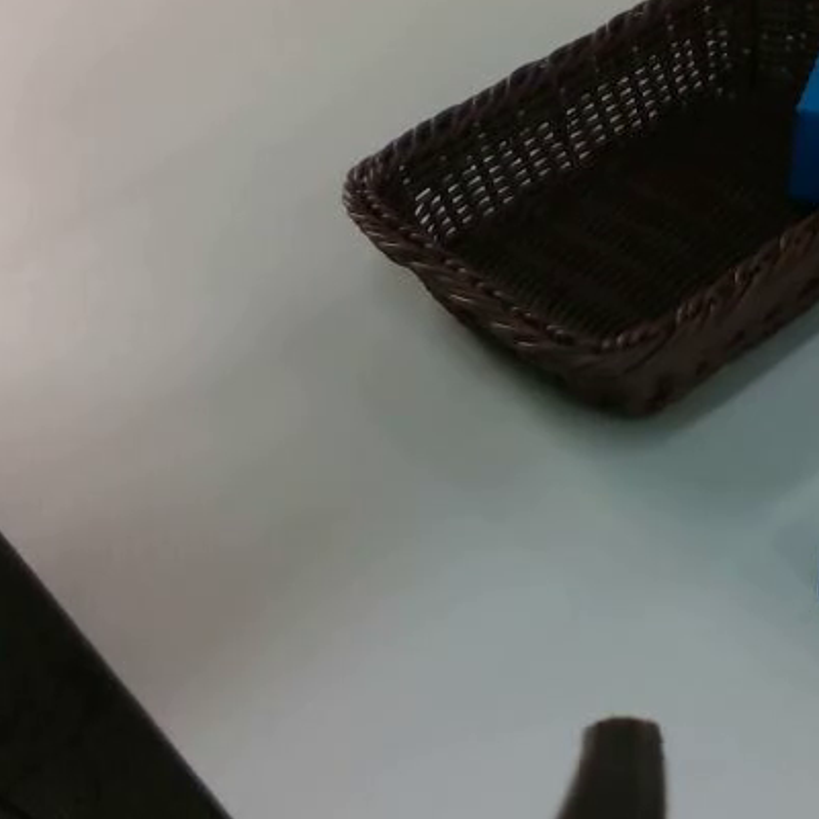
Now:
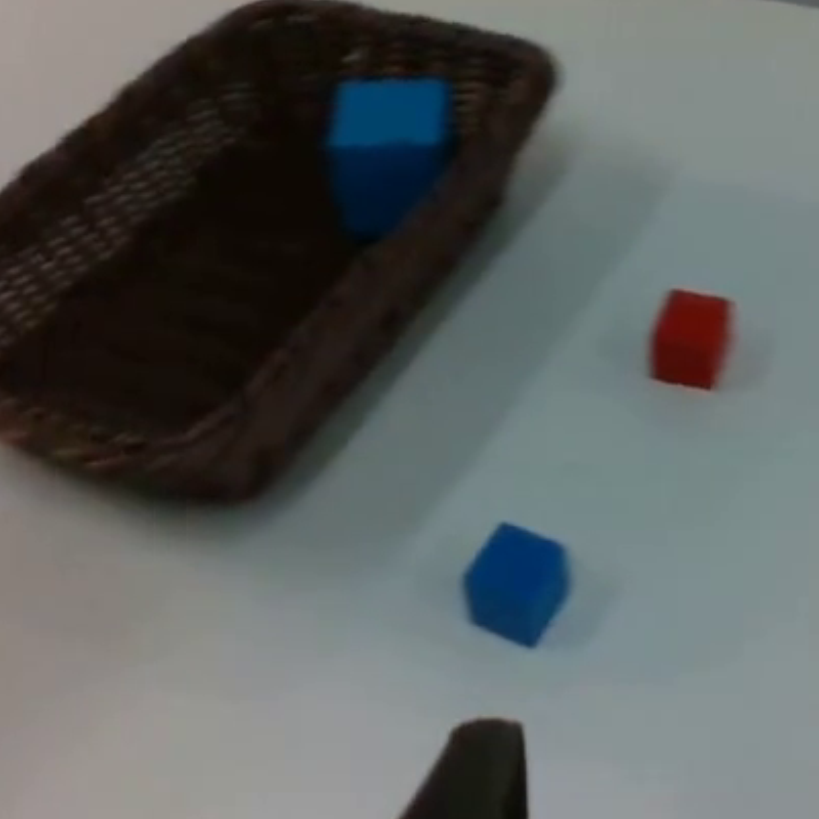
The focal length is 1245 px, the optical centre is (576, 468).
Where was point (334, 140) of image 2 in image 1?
[803, 103]
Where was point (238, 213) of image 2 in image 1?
[690, 155]
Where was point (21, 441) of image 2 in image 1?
[464, 308]
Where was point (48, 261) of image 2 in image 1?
[518, 157]
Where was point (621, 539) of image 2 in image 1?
out of view
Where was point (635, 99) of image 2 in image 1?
out of view
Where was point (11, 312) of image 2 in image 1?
[477, 195]
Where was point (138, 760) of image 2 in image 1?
[487, 622]
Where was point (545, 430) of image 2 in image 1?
out of view
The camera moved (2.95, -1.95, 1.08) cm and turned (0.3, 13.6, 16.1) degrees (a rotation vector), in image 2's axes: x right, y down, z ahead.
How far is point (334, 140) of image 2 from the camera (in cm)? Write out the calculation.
Match in image 1: (803, 103)
Lens distortion: small
Without the rotation = (803, 103) rotated by (-0.3, -13.6, -16.1) degrees = (400, 105)
Parallax in x = 400 - 334 = 66 px
Pixels from centre = 400 - 576 = -176 px
Depth = (focal length * move right - pixels from centre * move ahead) / parallax = (1245 * 2.95 - (-176) * 1.08) / 66 = (3672.75 - (-190.08)) / 66 = 3862.83 / 66 = 58.5 cm
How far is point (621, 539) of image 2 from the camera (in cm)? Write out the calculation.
Match in image 1: out of view, so can't triangulate
Estimated depth: about 50.5 cm
